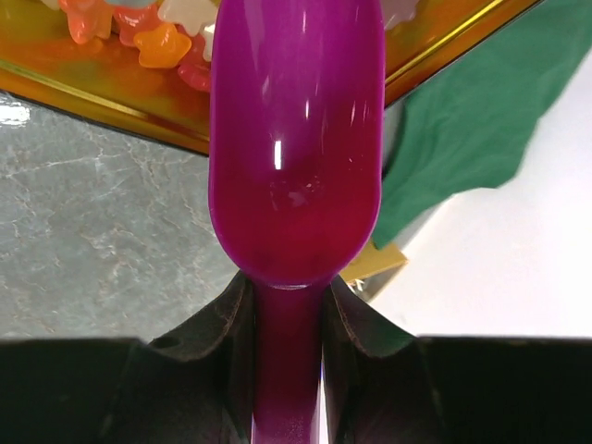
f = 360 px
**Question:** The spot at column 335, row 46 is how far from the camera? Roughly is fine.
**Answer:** About 100mm

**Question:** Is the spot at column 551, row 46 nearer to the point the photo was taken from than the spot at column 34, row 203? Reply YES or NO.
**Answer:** NO

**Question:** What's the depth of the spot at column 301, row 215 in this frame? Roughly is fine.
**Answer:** About 109mm

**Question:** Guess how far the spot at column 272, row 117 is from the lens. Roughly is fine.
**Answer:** About 103mm

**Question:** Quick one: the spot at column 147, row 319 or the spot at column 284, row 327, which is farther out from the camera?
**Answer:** The spot at column 147, row 319

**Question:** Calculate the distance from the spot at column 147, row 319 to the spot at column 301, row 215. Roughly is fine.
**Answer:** About 281mm

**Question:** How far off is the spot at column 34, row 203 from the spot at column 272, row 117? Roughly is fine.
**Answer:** About 151mm

